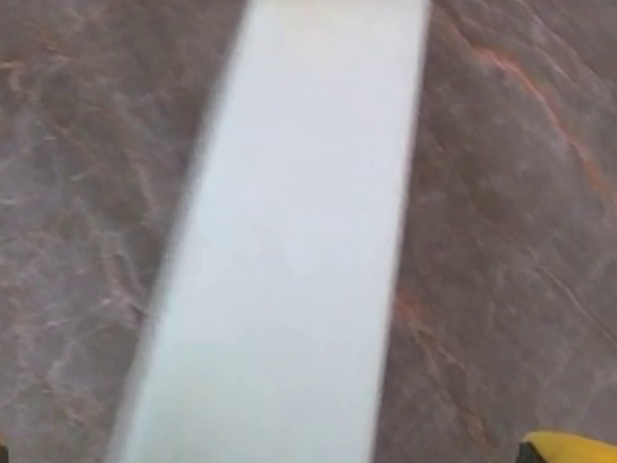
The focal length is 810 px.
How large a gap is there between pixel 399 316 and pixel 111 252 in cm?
9.7

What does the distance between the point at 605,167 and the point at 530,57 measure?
2.07 inches

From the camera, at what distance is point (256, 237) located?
16.0 centimetres

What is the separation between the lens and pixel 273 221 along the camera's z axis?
16.2 cm

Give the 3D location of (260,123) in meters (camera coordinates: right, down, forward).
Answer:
(-0.010, -0.023, 0.169)

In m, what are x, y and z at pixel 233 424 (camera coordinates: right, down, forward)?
(-0.014, 0.034, 0.148)

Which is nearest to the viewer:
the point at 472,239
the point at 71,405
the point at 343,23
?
the point at 343,23

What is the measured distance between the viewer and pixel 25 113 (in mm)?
262

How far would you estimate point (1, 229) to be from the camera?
0.813ft

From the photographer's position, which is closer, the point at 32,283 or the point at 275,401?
the point at 275,401

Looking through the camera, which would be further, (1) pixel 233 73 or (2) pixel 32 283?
(2) pixel 32 283

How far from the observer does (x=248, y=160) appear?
0.542 ft

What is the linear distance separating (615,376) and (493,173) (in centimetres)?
8.2

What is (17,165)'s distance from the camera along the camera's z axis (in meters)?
0.256

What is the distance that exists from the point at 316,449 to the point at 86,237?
0.433 feet

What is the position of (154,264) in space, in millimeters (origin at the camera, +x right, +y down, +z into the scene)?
(-49, 10, 258)

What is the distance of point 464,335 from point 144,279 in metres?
0.108

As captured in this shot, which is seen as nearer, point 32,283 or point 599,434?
point 32,283

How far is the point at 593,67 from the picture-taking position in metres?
0.335

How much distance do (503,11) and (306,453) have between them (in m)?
0.239

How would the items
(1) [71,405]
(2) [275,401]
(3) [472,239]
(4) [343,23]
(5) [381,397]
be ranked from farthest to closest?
(3) [472,239] > (5) [381,397] > (1) [71,405] > (4) [343,23] > (2) [275,401]

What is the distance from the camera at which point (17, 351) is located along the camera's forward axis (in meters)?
0.238

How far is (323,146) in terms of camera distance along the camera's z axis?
0.560ft
